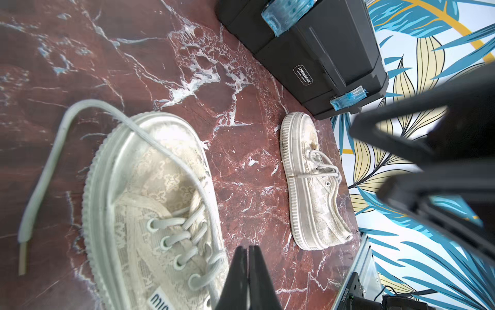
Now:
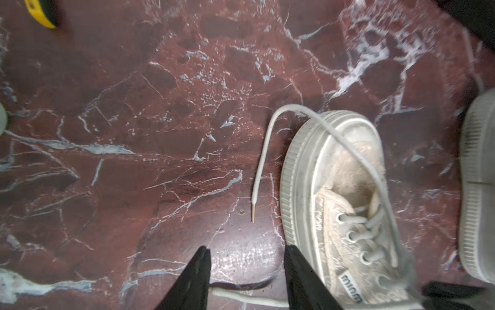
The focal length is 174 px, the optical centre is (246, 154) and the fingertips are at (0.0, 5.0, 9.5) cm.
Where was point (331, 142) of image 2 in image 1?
[134, 139]
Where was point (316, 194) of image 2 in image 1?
[115, 202]
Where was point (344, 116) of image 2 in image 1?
[153, 114]
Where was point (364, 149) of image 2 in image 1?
[180, 147]
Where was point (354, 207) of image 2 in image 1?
[171, 209]
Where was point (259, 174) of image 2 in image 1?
[37, 194]
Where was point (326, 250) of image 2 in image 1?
[132, 271]
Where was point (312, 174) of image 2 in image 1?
[108, 178]
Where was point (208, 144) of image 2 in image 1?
out of view
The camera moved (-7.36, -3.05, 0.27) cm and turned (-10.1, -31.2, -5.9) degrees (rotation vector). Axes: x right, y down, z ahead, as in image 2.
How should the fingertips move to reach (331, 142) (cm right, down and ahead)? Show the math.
Same point in image 1: (134, 139)
Lens distortion: small
Corrected for the turn = (134, 139) rotated by (10.1, 31.2, 5.9) degrees = (243, 106)
Shift in x = 243 - 331 = -88 px
Pixels from centre = 243 - 246 = -3 px
Depth = (focal length · move right - pixels from centre · move ahead) / shift = (174 · (-7.36) - (-3) · 0.27) / (-88) = (-1280.64 - (-0.81)) / (-88) = -1279.83 / (-88) = 14.5 cm
Right of the camera = (x - centre x) · depth / focal length = (331 - 246) · 14.5 / 174 = 7.1 cm
Down from the camera = (y - centre y) · depth / focal length = (142 - 154) · 14.5 / 174 = -1.0 cm
Offset = (right, down, depth) - fingertips = (7.1, -1.0, 14.5) - (0.0, 5.0, 9.5) = (7.1, -6.0, 5.0) cm
If I closed now, would that point be between the fingertips? no
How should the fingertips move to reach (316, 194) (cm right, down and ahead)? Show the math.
Same point in image 1: (115, 202)
Lens distortion: small
Corrected for the turn = (115, 202) rotated by (10.1, 31.2, 5.9) degrees = (228, 157)
Shift in x = 228 - 316 = -88 px
Pixels from centre = 228 - 246 = -18 px
Depth = (focal length · move right - pixels from centre · move ahead) / shift = (174 · (-7.36) - (-18) · 0.27) / (-88) = (-1280.64 - (-4.86)) / (-88) = -1275.78 / (-88) = 14.5 cm
Right of the camera ≈ 5.8 cm
Down from the camera ≈ 3.1 cm
Offset = (right, down, depth) - fingertips = (5.8, 3.1, 14.5) - (0.0, 5.0, 9.5) = (5.8, -1.9, 5.0) cm
If I closed now, would that point be between the fingertips? no
